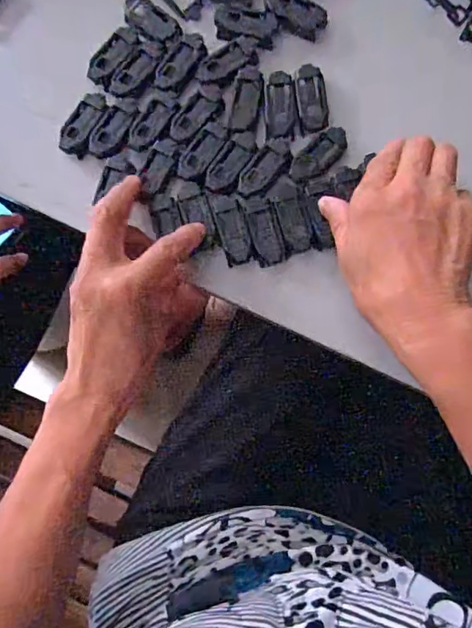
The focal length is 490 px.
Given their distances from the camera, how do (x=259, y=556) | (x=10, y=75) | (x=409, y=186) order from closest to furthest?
(x=409, y=186) < (x=259, y=556) < (x=10, y=75)

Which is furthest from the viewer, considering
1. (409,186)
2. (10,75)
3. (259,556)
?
(10,75)

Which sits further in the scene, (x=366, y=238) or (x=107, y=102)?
(x=107, y=102)

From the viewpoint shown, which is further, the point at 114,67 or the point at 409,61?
the point at 409,61

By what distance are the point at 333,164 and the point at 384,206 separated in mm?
89

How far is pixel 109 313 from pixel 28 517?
14.0cm

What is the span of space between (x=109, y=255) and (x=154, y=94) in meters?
0.15

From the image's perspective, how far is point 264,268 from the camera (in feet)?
1.19

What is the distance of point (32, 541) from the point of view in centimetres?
30.7

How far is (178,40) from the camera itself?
0.39m

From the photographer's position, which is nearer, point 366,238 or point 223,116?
point 366,238

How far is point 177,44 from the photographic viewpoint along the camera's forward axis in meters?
0.39

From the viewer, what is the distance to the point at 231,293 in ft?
1.19

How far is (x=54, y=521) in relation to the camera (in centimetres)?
31.3

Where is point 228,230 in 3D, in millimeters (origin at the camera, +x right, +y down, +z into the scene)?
(-5, -60, 360)

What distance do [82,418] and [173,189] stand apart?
17.4cm

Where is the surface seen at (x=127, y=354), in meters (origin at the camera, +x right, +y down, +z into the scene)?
(-0.068, 0.026, 0.316)

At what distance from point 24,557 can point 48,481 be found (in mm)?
48

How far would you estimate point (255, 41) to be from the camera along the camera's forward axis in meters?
0.38

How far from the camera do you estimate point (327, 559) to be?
34.6 centimetres

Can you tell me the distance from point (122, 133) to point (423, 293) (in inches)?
9.79

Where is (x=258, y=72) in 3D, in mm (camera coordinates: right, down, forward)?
(17, -180, 379)

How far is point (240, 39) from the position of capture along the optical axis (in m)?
0.38
